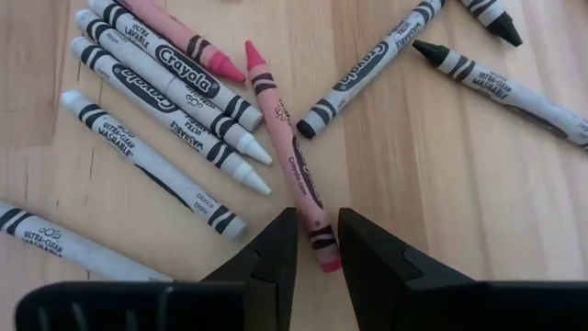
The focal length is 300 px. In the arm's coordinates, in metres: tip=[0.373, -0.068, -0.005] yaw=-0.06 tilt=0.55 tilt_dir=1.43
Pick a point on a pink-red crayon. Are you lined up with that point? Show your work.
Pink-red crayon: pixel (293, 157)
Spot straight below the gripper: (321, 217)
Offset right in the image ≈ -0.010 m
Offset up in the image ≈ 0.021 m
Image right, in the arm's axes = (cos(yaw), sin(yaw)) = (cos(-0.06), sin(-0.06)) = (0.998, -0.060)
Image up, in the arm's axes = (-sin(yaw), cos(yaw)) = (0.060, 0.998)
Move = offset right · image right + offset up · image up = -0.010 · (0.998, -0.060) + 0.021 · (0.060, 0.998) = (-0.009, 0.022) m
Goal = tip + move = (0.373, -0.068) + (-0.009, 0.022) = (0.364, -0.046) m
Length of the move = √((-0.009)² + 0.022²) = 0.024 m
Lined up (within 0.02 m)? 0.024 ≥ 0.02, so no
